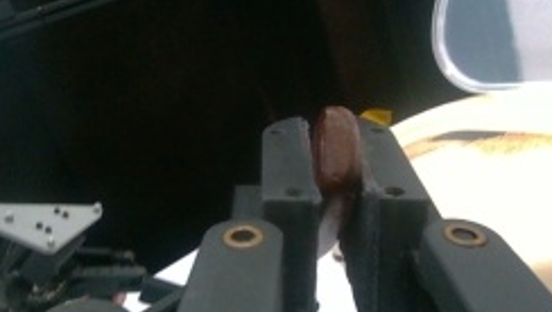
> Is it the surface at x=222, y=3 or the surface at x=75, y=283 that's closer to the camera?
surface at x=75, y=283
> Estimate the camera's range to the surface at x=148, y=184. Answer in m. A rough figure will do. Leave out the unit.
1.3
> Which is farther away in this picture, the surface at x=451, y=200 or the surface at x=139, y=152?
surface at x=139, y=152
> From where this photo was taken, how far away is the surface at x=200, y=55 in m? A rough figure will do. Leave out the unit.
1.3
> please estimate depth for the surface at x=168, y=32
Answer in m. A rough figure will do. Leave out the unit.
1.3
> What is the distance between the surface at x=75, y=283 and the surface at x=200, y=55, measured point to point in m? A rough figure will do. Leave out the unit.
1.0
